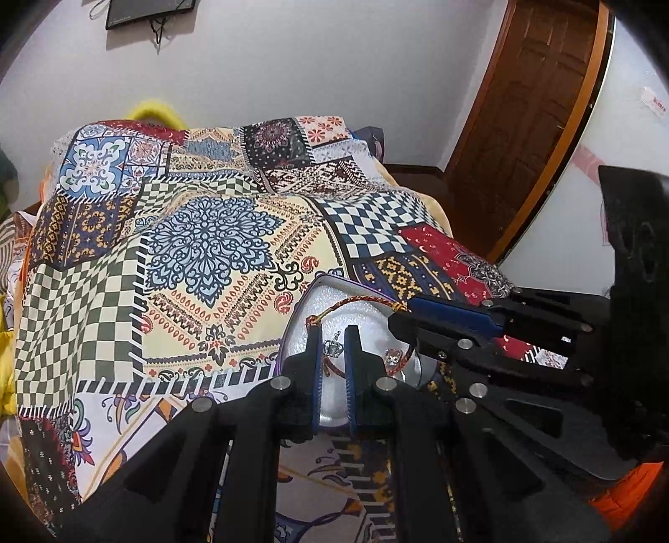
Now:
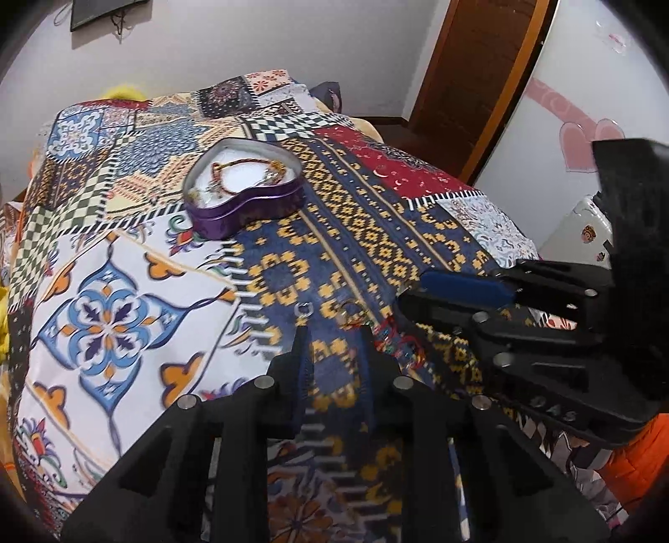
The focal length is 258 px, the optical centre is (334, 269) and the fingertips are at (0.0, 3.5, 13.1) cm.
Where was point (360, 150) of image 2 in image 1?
[462, 277]
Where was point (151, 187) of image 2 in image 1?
[208, 325]
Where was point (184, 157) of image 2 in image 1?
[253, 278]
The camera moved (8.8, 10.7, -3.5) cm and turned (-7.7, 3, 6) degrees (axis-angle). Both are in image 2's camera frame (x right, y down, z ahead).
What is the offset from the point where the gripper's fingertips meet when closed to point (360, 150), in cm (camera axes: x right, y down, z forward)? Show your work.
In image 1: (462, 277)
Lens distortion: too large to triangulate
Depth ≈ 27.4 cm
Right of the camera ≈ 3.0 cm
Down from the camera ≈ -13.7 cm
From the fingertips = (right, down, depth) - fingertips = (3.0, -13.7, 27.4) - (0.0, 3.5, 13.1) = (3.0, -17.2, 14.3) cm
Would closing now pinch that exact spot? no
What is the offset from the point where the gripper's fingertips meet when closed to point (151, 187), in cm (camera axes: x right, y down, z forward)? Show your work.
In image 1: (208, 325)
Lens distortion: too large to triangulate
Depth ≈ 19.6 cm
Right of the camera ≈ -18.1 cm
Down from the camera ≈ -8.0 cm
From the fingertips = (right, down, depth) - fingertips = (-18.1, -8.0, 19.6) - (0.0, 3.5, 13.1) = (-18.1, -11.5, 6.5) cm
Would closing now pinch that exact spot? no
